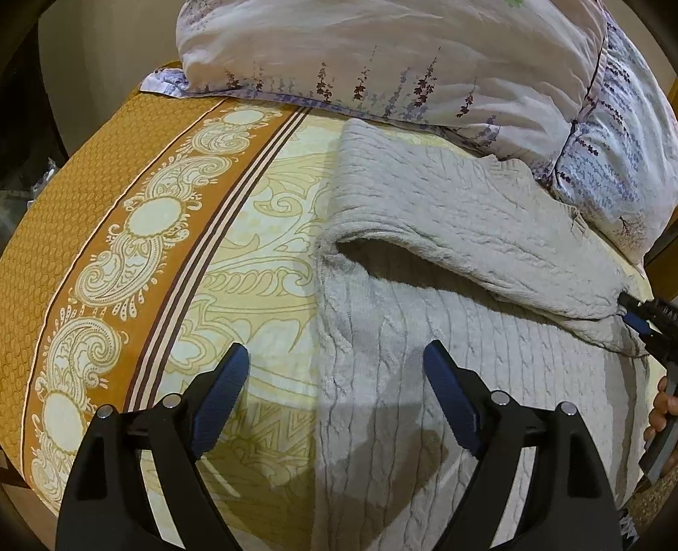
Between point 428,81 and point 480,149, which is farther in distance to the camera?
point 480,149

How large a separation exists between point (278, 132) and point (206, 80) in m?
0.14

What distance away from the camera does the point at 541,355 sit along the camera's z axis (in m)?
0.14

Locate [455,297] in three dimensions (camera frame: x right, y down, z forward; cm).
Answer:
(6.9, 1.3, 14.6)

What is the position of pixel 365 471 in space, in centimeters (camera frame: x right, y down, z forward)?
(1.2, 8.5, 9.1)

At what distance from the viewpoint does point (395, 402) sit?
0.360 feet

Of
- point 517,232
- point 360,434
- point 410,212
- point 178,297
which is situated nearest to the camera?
point 360,434

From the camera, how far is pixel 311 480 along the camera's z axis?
0.289 ft

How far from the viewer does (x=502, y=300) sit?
15.0 cm

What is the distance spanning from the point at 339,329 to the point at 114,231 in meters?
0.17

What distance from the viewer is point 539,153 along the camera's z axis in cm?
22.5

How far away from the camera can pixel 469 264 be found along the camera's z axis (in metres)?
0.14

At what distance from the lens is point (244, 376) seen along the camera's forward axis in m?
0.10

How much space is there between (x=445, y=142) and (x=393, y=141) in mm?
94

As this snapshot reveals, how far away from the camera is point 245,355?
104 millimetres

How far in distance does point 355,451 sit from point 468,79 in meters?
0.32

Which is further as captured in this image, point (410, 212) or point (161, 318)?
point (410, 212)
